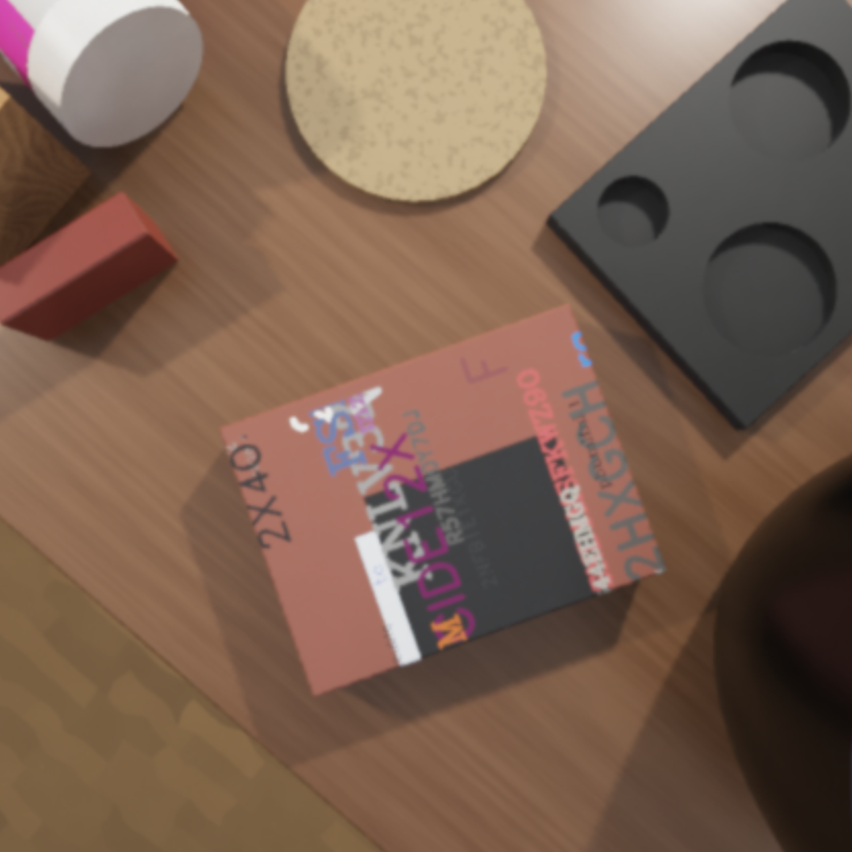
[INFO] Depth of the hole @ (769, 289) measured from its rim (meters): 0.005 m
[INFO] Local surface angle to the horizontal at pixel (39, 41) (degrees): 34°
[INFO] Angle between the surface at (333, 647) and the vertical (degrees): 90°
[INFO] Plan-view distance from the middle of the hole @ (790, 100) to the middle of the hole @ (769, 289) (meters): 0.066 m
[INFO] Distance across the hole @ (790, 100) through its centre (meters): 0.043 m
